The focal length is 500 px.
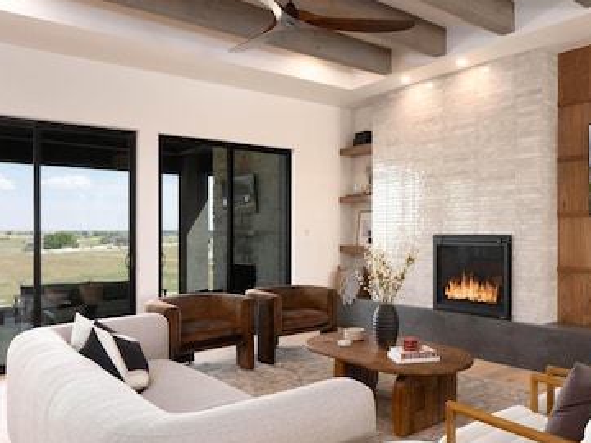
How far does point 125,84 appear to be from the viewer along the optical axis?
5490 mm

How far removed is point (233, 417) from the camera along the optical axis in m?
1.64

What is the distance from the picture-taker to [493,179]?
5037 millimetres

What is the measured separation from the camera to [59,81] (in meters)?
5.15

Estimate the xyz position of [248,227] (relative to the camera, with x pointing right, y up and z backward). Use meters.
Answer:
(-0.56, -0.08, -6.51)

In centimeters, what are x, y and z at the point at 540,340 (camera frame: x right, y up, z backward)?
(230, -112, -444)

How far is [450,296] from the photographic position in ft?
17.9

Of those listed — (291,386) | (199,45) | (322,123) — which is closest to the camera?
(291,386)

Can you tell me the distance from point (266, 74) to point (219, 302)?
2.49 meters

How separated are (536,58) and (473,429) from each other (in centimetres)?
386

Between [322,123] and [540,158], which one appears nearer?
[540,158]

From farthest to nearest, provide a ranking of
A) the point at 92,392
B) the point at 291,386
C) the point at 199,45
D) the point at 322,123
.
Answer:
the point at 322,123
the point at 199,45
the point at 291,386
the point at 92,392

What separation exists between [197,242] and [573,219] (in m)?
4.14

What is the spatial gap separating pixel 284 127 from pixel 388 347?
3.68m

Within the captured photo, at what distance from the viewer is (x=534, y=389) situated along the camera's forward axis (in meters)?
2.61

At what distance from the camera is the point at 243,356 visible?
4.81m

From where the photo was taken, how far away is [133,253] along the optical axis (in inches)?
220

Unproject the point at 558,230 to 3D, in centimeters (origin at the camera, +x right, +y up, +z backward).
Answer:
(263, -9, -473)

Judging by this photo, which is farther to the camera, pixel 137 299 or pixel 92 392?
pixel 137 299

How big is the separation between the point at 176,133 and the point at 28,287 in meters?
2.13

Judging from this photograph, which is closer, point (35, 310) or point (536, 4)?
point (536, 4)

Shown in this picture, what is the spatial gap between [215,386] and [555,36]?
13.4 feet

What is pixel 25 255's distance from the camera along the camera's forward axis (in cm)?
512
